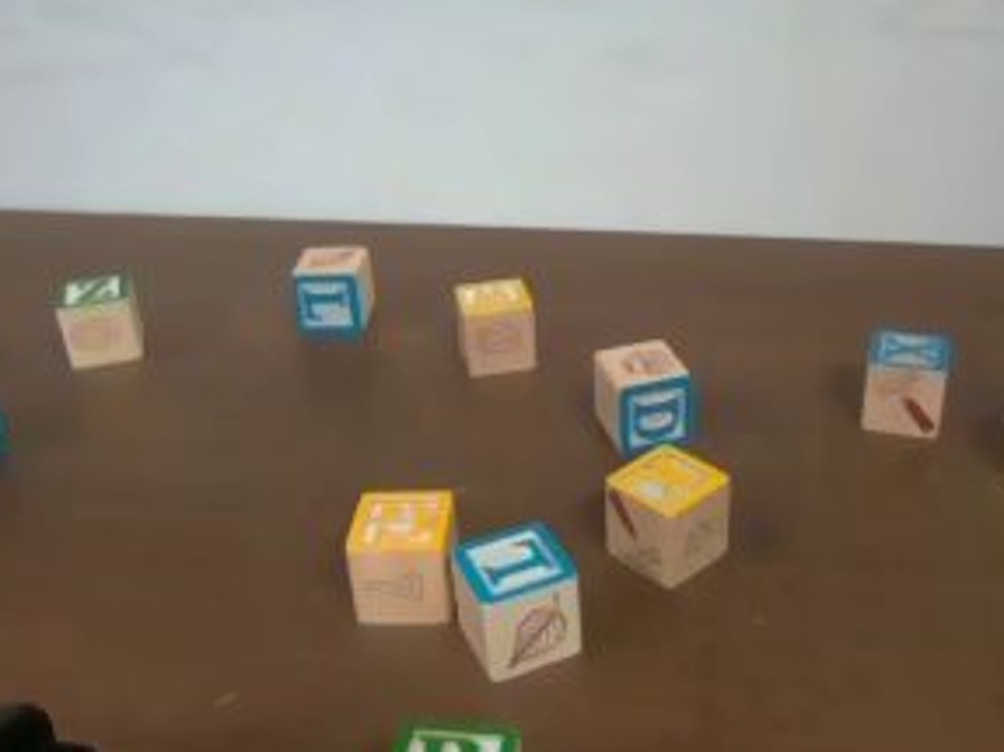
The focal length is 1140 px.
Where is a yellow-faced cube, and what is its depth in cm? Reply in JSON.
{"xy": [404, 519], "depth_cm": 35.9}
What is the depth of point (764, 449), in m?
0.444
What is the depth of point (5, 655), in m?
0.352
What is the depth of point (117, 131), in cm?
64.5
